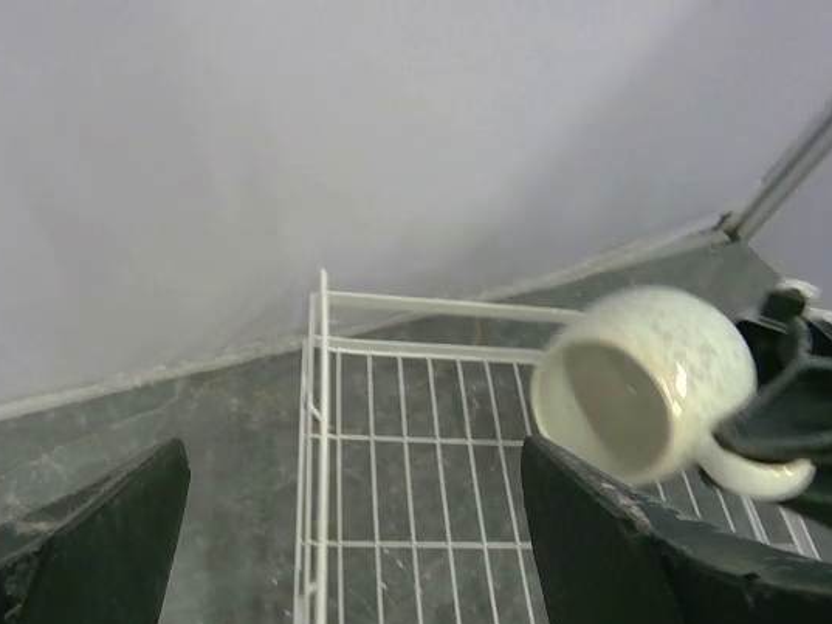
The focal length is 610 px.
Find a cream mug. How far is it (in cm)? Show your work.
Position in the image: (636, 383)
Edges: (667, 476), (687, 294)
Span in pixels = √((687 − 667)² + (476 − 294)²) = 183 px
Real span ≈ 8.9 cm
Depth = focal length × real span / span in pixels = 610 × 8.9 / 183 = 29.7 cm
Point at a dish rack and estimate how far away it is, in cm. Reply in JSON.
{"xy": [419, 589], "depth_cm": 44.9}
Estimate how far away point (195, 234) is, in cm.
41.4
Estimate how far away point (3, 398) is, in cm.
46.2
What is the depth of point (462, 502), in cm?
49.7
